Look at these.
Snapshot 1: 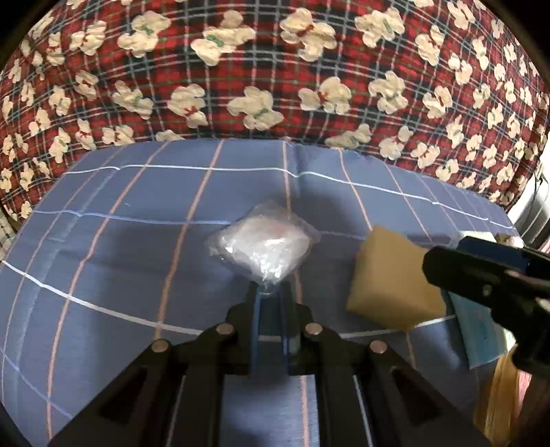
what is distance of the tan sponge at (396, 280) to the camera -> 107 millimetres.
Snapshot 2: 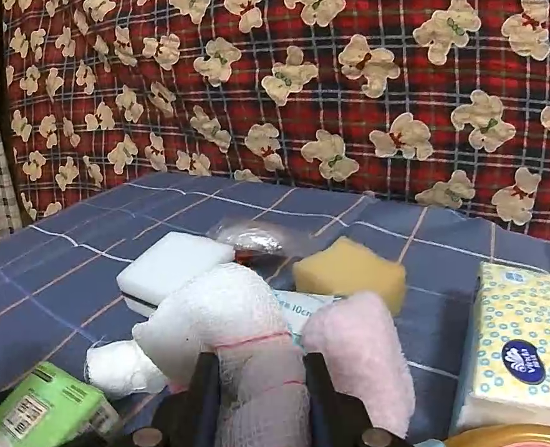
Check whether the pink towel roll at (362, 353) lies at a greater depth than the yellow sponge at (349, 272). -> Nope.
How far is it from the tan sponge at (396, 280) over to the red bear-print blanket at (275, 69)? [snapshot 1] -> 260 millimetres.
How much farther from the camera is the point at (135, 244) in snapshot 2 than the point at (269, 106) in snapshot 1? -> 134 millimetres.
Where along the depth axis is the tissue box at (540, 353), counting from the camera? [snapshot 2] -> 144 millimetres.
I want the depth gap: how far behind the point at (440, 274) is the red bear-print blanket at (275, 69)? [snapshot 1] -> 129 millimetres.
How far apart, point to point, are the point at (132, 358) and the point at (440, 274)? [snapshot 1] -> 172 millimetres.
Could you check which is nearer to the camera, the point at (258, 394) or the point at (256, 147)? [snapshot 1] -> The point at (258, 394).
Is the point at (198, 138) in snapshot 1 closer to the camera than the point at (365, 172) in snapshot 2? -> Yep.
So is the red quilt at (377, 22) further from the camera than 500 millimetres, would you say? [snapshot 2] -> Nope.
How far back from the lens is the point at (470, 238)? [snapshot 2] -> 378 millimetres.
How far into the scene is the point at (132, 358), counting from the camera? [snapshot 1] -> 90 millimetres.
